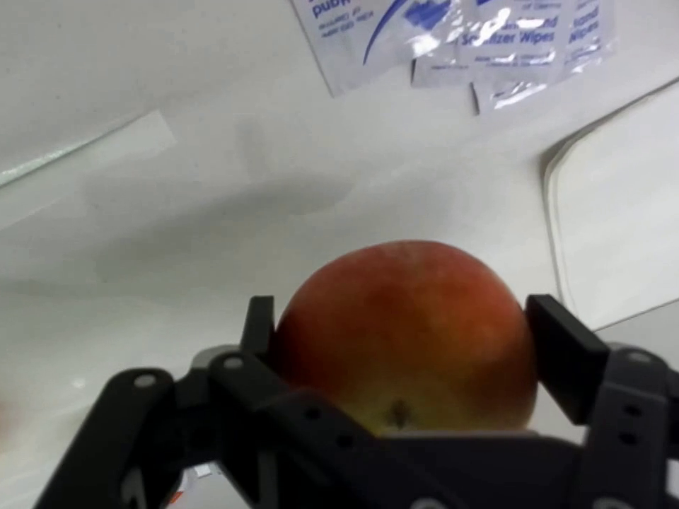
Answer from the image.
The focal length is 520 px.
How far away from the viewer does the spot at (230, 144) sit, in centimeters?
18.8 centimeters

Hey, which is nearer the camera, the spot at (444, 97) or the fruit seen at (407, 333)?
The fruit seen at (407, 333)

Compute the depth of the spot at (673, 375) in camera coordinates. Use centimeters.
12.5 centimeters

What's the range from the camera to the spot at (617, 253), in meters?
0.283 meters

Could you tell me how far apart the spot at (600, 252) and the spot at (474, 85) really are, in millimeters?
131 millimeters

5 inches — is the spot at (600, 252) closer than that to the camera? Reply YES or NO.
NO

